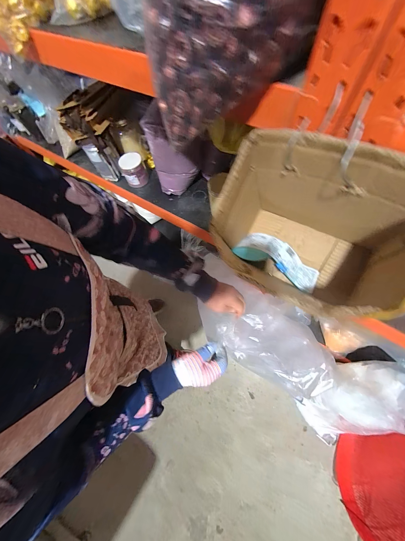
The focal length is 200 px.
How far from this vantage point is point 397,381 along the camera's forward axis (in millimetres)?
704

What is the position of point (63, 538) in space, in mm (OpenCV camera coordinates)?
(-593, 1139, 849)

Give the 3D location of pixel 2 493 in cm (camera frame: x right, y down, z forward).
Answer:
(-15.3, 17.1, 15.3)

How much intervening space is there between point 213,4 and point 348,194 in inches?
8.92

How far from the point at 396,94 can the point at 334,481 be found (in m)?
1.378

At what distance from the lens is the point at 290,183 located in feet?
0.914

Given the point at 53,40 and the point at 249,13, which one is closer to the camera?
the point at 249,13

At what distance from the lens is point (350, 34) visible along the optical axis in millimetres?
170

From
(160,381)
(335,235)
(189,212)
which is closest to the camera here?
(335,235)

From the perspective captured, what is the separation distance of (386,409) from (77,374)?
0.932 m

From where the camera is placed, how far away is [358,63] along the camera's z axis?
18.1 cm

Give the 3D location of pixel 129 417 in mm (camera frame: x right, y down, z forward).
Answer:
(-123, 245, 335)

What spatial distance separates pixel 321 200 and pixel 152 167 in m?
0.716

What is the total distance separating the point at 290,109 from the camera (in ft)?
0.785

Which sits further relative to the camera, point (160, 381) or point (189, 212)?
point (189, 212)

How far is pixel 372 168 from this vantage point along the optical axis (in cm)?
19.6

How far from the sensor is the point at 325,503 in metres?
0.866

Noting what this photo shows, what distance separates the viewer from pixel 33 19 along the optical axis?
38.7 centimetres

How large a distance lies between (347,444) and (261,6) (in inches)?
56.00

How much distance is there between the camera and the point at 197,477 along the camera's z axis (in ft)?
3.099

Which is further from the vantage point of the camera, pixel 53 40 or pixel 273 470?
pixel 273 470

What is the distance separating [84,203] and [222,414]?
114.9cm

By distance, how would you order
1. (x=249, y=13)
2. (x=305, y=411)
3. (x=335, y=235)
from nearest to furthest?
(x=249, y=13), (x=335, y=235), (x=305, y=411)
